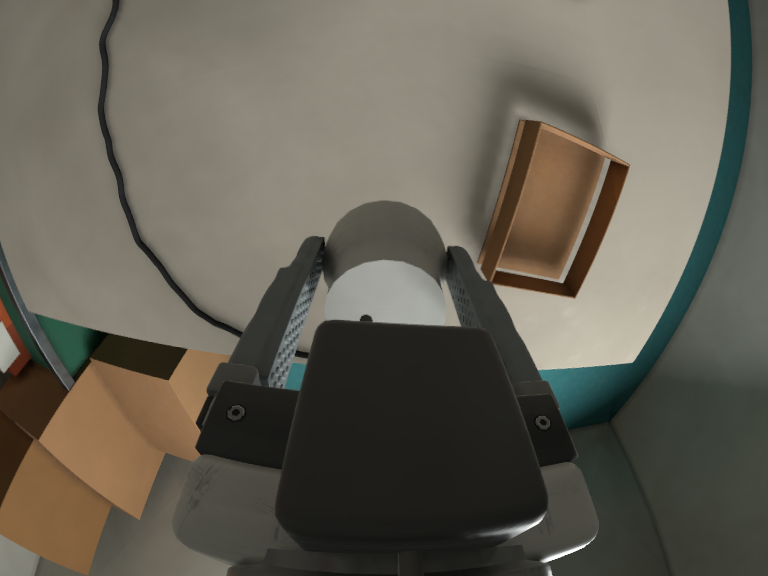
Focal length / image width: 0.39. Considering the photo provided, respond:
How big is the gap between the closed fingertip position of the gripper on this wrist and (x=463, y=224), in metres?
0.20

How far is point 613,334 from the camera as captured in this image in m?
0.44

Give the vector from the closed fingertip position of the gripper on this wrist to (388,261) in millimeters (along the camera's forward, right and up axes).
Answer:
(-53, 1, -9)

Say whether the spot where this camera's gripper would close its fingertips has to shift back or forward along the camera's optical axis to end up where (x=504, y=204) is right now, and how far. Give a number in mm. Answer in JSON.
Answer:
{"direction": "forward", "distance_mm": 130}

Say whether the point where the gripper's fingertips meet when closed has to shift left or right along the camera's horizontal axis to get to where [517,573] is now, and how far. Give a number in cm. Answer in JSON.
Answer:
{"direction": "right", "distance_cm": 1.7}

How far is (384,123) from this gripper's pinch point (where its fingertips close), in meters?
0.18

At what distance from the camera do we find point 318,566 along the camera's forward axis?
28mm

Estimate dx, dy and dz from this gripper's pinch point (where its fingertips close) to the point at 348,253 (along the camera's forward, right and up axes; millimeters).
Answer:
(-35, -16, -4)

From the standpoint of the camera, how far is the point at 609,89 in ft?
0.77

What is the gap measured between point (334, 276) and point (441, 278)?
57 millimetres

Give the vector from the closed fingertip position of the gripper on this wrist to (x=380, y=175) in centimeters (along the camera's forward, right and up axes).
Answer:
(13.9, -0.5, 10.0)

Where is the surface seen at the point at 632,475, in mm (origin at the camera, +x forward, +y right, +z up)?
(1520, 2005, -1513)

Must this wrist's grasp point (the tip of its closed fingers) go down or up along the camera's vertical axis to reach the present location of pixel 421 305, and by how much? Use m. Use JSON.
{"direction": "down", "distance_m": 0.026}

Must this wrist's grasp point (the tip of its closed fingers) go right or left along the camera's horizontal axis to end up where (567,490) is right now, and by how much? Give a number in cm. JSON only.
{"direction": "right", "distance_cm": 3.5}

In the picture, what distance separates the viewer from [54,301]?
39.6 cm

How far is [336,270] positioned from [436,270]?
4.8 cm

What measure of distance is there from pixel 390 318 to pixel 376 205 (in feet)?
0.19

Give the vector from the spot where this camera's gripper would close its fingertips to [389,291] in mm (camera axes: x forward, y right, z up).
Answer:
(-46, 1, -20)

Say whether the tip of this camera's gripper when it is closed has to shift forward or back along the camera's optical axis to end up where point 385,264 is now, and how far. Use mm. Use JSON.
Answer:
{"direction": "back", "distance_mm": 53}

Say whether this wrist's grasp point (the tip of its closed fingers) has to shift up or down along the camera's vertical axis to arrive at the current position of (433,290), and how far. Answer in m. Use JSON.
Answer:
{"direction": "down", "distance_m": 0.020}
